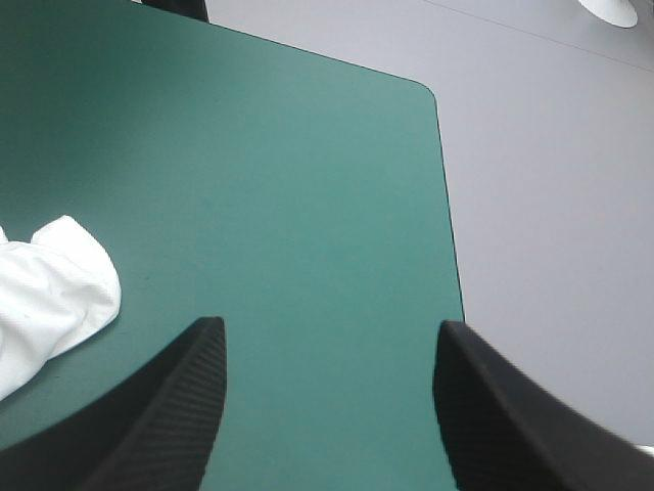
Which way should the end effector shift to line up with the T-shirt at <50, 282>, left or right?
left

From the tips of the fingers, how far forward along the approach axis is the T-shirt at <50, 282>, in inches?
about 10.9 in

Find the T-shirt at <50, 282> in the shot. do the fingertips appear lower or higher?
lower

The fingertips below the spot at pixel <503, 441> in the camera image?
no

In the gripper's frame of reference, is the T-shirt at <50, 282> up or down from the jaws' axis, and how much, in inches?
down: 4.9 in

